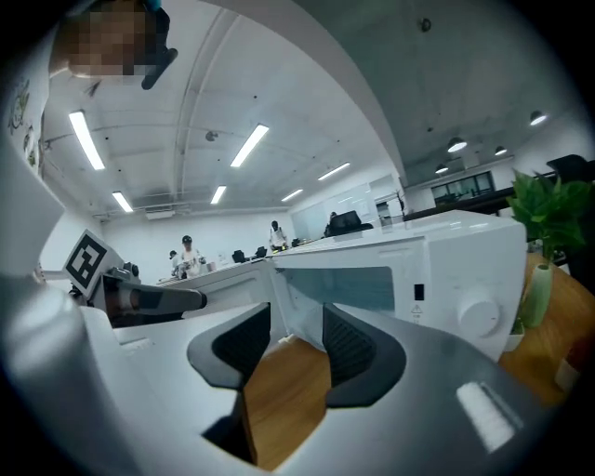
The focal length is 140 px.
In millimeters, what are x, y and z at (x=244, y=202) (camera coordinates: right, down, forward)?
(-2206, -1459, 5718)

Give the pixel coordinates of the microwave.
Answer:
[446,271]

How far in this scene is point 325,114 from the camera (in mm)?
2487

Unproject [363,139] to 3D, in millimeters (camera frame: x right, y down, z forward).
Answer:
(1985, -2895, 3511)

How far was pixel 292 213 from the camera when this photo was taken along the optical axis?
6.28 metres

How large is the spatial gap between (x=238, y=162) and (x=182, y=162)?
1.49 metres

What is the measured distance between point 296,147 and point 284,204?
10.036 feet

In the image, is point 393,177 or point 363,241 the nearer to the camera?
point 363,241

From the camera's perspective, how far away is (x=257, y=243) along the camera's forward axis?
5.60 m

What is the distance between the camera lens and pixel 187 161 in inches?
105.48

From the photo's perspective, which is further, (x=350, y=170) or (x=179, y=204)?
(x=350, y=170)

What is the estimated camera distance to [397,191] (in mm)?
4044

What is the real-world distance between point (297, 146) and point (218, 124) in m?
2.11

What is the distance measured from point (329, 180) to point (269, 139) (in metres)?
3.18

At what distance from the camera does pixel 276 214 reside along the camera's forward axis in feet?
20.45

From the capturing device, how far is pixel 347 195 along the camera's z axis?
16.568 ft

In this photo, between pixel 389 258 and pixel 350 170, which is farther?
pixel 350 170

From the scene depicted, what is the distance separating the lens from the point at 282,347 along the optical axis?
328 millimetres
